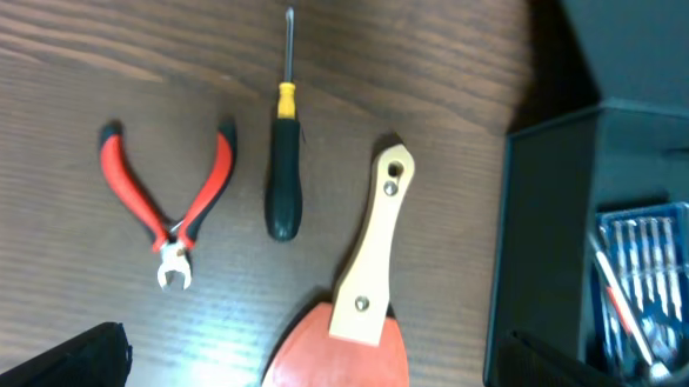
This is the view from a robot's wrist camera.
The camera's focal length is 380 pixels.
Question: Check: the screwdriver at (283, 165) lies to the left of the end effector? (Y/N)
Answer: Y

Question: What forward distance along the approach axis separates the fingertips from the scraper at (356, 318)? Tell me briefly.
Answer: Approximately 12.0cm.

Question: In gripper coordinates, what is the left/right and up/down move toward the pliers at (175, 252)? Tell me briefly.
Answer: You'd move 8.7cm left and 5.6cm down.

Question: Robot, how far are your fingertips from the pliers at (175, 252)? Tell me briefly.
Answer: Estimated at 16.9cm.

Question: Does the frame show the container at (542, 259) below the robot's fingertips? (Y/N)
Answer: N.

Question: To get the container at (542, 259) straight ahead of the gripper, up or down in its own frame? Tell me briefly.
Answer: You'd move down.

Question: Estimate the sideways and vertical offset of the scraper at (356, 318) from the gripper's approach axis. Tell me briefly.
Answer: Move the gripper 2.7cm right and 9.7cm down.

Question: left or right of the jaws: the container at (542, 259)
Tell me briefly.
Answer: The container at (542, 259)? right.

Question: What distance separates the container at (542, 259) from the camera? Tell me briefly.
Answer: It's roughly 22.7cm from the lens.

